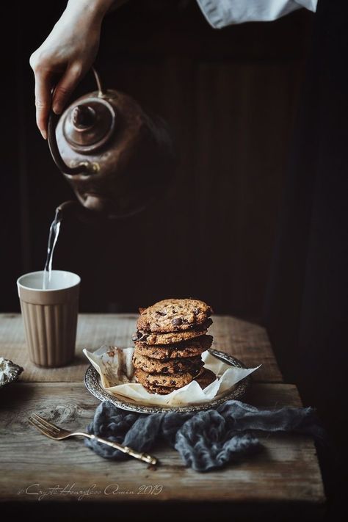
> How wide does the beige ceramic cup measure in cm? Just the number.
6.7
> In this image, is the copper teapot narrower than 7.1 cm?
No.
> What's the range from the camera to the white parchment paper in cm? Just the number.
95.0
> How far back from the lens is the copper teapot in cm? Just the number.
116.8
